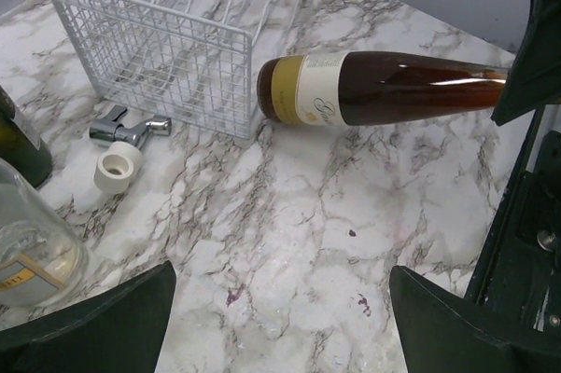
How far sideways must you move the gripper to be aligned with the wine bottle at x=357, y=88?
Close to 65 millimeters to the right.
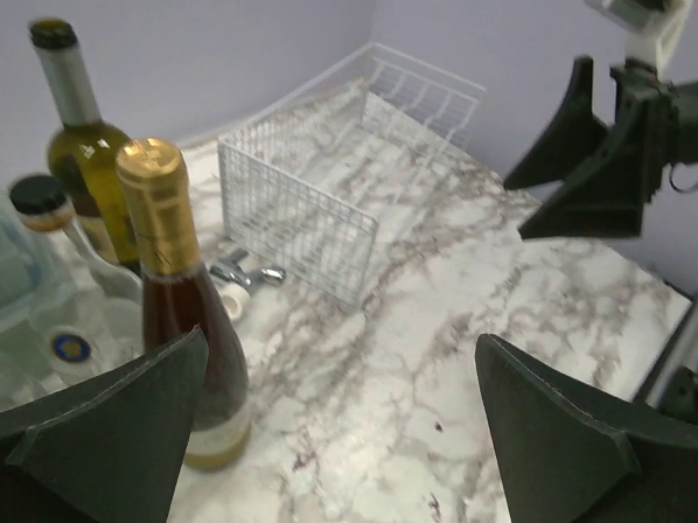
How far sideways must you move the gripper to be aligned with the gold foil cap at x=151, y=166?
Close to 83 millimeters to the left.
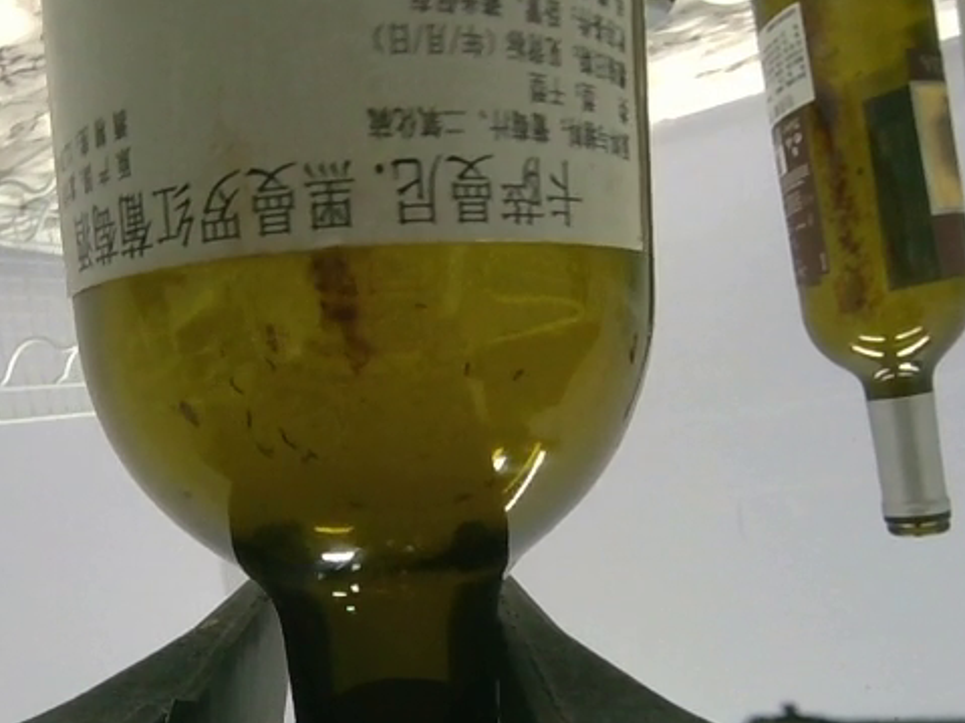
How far sideways must you move the gripper to be aligned with the wine bottle at x=851, y=63?
Close to 202 millimeters to the right.
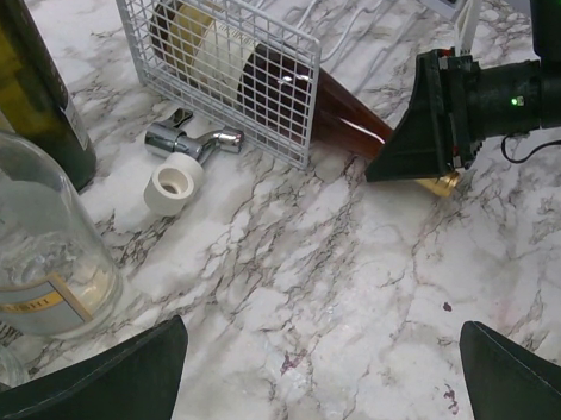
How far sideways must you move the gripper to be aligned with the white cap at x=174, y=185?
Close to 136 millimeters to the left.
